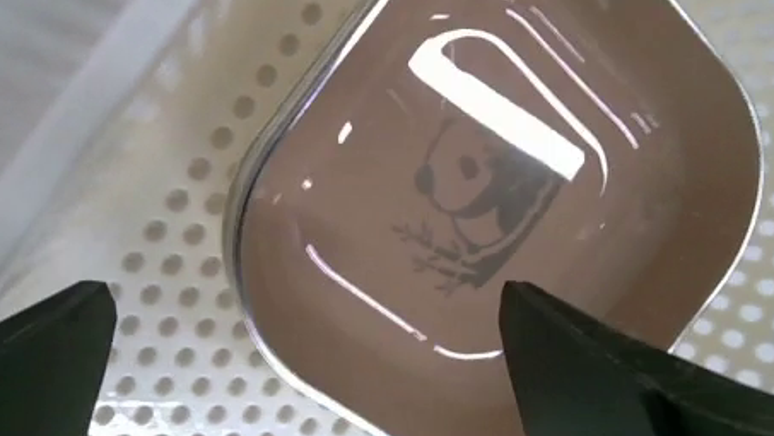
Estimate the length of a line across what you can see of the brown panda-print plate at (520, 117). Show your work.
True size ~ 14.8 cm
Opposite edges: (303, 390), (681, 12)
Size in pixels = sqrt((681 - 303)**2 + (390 - 12)**2) = 535 px
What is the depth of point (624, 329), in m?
0.217
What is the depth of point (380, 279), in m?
0.212
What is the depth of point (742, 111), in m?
0.193
